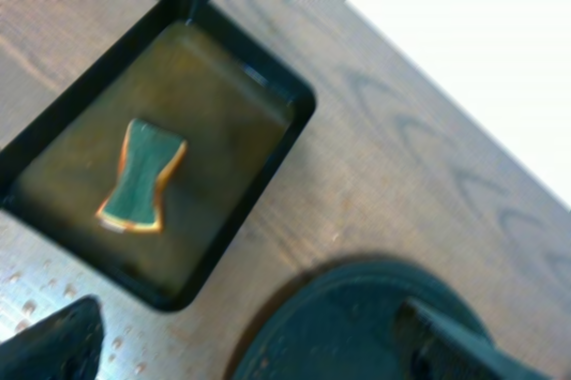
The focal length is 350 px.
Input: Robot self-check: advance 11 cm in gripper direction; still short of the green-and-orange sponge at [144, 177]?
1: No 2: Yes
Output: 2
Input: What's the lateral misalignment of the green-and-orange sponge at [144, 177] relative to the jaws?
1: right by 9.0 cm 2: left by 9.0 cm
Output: 2
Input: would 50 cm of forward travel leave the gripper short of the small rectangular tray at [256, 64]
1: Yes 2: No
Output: 2
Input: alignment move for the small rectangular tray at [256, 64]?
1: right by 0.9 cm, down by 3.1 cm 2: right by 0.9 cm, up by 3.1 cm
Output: 2
